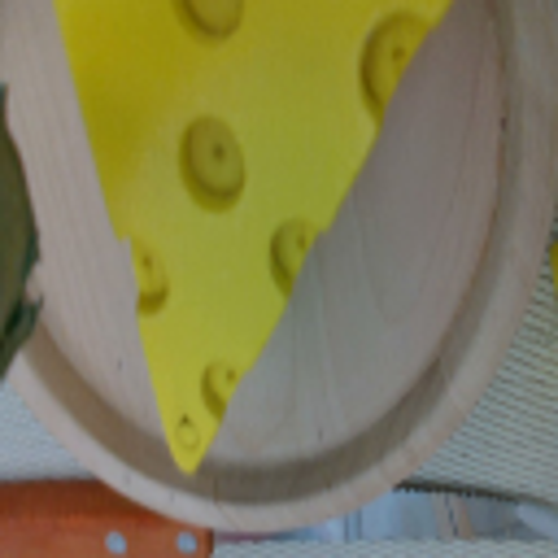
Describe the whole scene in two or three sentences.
A bright yellow, cheese-like wedge with round dimples lies on a round, light wooden plate with a raised rim. The plate rests on a pale, textured surface. An orange handle with two metal rivets is partly visible at the bottom left, and a dark green object pokes in at the left edge.
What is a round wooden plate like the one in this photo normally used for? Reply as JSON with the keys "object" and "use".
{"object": "round wooden plate", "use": "holding or serving food"}
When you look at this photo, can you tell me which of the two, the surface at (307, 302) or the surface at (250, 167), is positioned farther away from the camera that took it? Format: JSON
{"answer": "surface at (307, 302)"}
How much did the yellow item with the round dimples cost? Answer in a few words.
Can't tell from the photo.
